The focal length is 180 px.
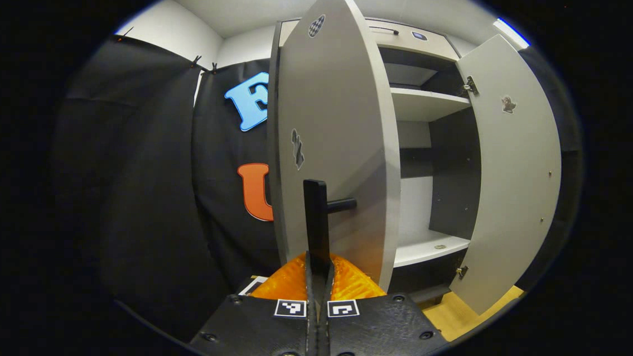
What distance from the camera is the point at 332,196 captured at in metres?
0.15

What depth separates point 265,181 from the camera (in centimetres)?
70.7

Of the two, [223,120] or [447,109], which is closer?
[447,109]

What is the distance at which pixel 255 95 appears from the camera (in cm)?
70.5

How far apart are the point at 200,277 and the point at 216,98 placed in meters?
1.00

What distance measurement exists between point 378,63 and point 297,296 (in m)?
0.18

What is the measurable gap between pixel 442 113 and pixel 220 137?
0.83m

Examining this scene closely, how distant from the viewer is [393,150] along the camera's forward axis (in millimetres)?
101

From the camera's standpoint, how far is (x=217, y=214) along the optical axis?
719 mm

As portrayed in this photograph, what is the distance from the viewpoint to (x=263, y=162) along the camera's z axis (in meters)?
0.72

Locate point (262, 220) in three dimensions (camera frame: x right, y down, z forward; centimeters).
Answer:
(-23.0, 20.8, 72.2)

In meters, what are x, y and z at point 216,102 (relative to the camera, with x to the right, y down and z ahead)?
(-0.492, -0.414, 0.696)

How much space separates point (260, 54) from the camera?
73.5 centimetres

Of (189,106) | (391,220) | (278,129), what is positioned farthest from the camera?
(189,106)

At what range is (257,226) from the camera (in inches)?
28.65

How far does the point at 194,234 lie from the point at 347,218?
33.27 inches

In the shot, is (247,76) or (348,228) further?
(247,76)

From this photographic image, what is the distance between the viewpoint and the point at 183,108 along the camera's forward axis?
632 millimetres

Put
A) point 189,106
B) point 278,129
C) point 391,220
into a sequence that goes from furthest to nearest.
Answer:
point 189,106 > point 278,129 > point 391,220

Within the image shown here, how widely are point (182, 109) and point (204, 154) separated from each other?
30.2 cm

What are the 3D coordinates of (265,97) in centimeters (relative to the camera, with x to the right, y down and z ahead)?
(-23.4, -40.8, 70.7)

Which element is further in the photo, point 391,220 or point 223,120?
point 223,120

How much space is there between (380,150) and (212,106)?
2.922ft
